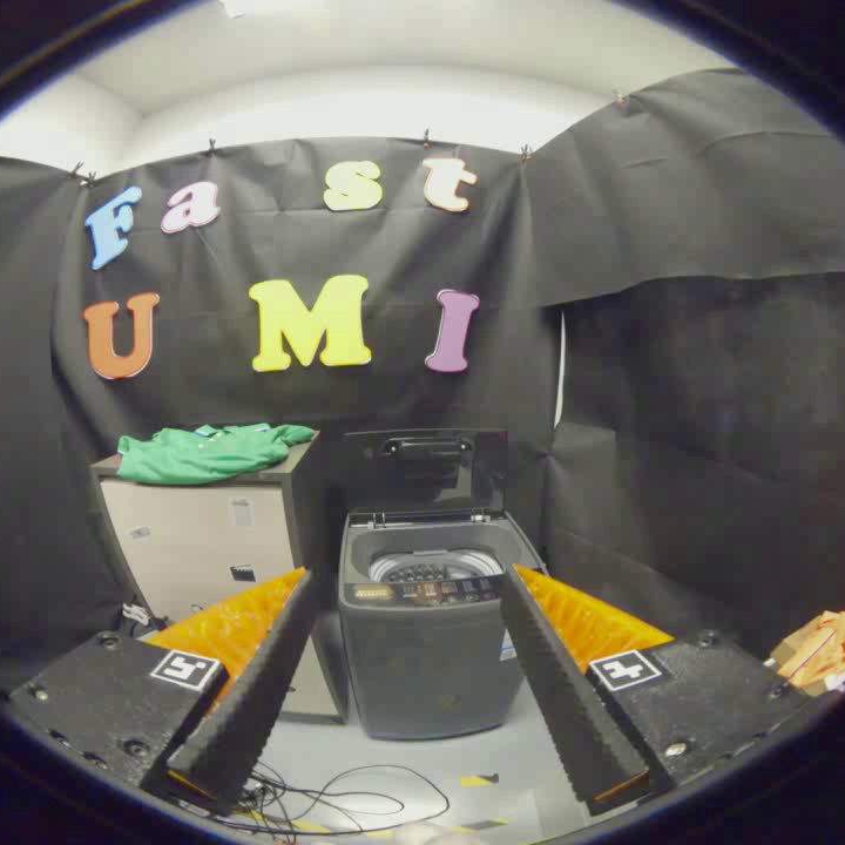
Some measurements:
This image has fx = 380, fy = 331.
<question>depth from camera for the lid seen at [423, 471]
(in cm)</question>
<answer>82.8 cm</answer>
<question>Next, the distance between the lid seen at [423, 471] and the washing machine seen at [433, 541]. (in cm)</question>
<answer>18.5 cm</answer>
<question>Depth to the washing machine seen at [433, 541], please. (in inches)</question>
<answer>32.0 in</answer>
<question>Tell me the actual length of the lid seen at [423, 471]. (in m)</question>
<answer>0.370 m</answer>
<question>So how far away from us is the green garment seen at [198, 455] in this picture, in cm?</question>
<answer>54.8 cm</answer>
